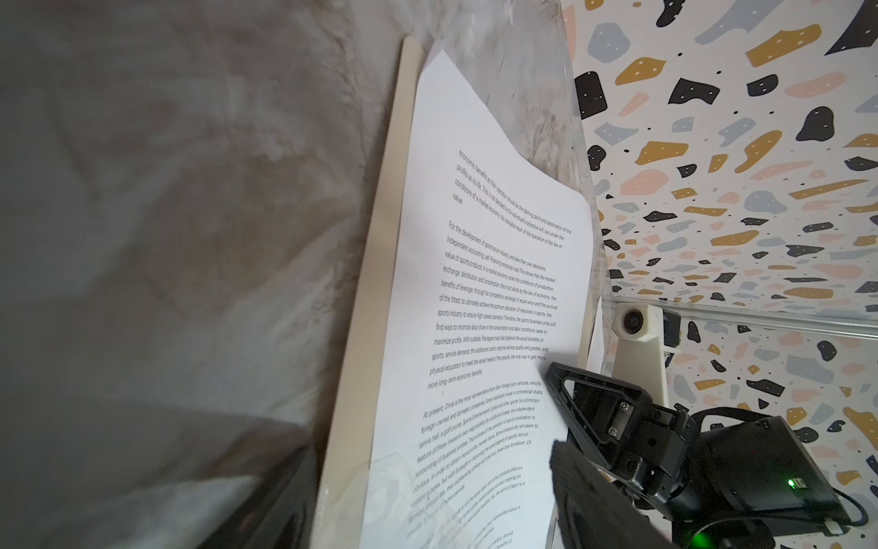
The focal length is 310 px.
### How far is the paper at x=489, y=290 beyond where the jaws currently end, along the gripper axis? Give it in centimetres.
Approximately 10.0 cm.

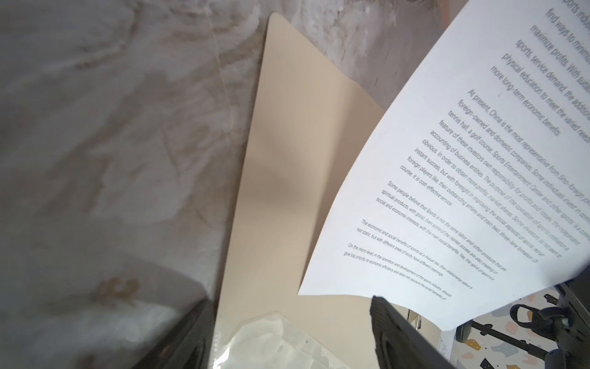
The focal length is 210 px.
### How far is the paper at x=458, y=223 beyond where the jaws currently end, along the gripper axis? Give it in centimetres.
Approximately 7.8 cm.

